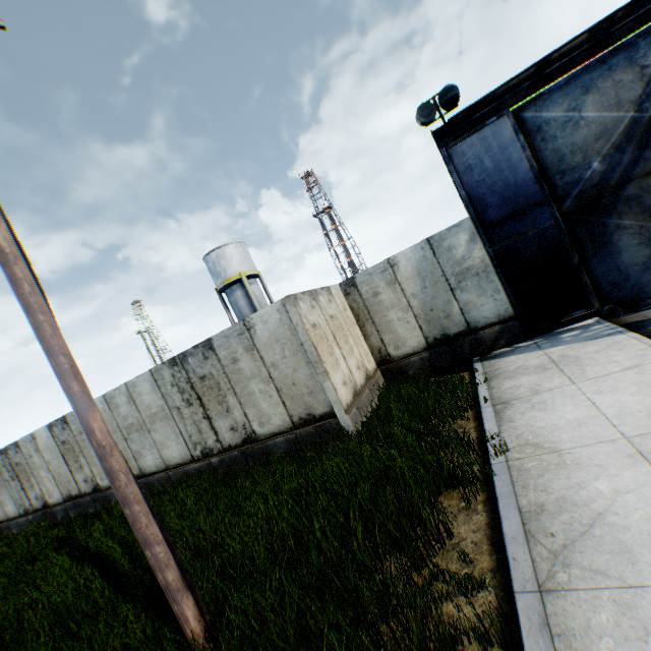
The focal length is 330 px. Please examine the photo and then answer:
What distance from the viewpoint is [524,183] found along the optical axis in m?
8.02

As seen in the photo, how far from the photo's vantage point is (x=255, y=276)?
30297 millimetres

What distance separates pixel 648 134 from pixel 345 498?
983 centimetres

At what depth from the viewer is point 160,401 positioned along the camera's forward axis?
31.0 ft

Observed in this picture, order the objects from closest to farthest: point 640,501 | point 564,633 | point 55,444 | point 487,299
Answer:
point 564,633
point 640,501
point 487,299
point 55,444

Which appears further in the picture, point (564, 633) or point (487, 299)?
point (487, 299)

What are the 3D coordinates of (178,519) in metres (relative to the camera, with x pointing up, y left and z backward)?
(-4.24, 3.22, -7.13)

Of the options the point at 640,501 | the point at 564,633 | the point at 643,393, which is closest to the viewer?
the point at 564,633

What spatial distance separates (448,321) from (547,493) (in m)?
6.10

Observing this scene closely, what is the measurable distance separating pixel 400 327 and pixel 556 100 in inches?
258

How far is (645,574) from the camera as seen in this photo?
2.48 m

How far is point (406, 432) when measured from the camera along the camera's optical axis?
19.4ft

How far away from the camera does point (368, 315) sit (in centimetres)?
1010

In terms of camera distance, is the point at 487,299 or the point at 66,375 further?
the point at 487,299

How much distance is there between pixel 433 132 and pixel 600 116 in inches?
143

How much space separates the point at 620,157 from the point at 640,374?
217 inches

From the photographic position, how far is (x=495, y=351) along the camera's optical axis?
8.90m

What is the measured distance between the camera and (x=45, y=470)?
12492mm

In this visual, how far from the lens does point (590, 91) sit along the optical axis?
734 centimetres

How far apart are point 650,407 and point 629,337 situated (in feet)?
9.10

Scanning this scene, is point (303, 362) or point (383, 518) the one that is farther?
point (303, 362)

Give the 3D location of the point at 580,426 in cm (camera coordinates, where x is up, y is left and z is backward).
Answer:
(-137, -346, -442)

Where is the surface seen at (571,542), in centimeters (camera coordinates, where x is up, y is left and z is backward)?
(-198, -224, -297)
